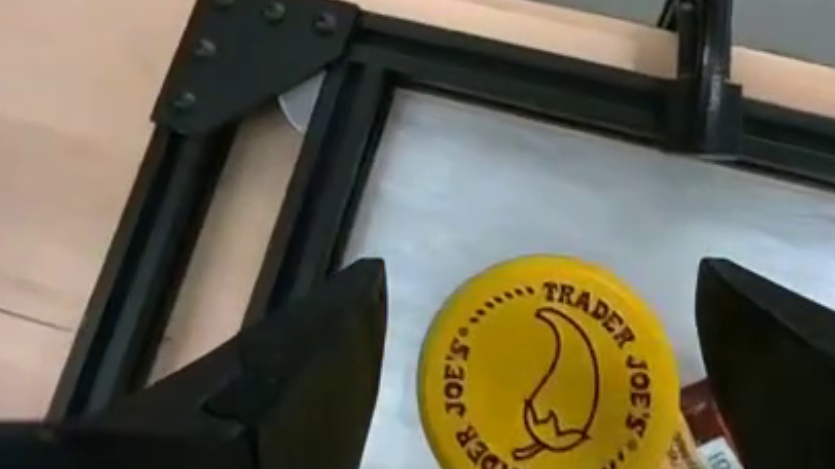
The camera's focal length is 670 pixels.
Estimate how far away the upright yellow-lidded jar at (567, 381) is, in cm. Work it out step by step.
Real size ≈ 4.7 cm
Edge pixels: (431, 450), (664, 333)
Size in pixels = √((664 − 431)² + (450 − 333)²) = 261 px
Depth = focal length × real size / size in pixels = 670 × 4.7 / 261 = 12.1 cm
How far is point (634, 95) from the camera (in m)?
0.23
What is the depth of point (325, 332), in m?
0.08
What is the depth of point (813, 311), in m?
0.08
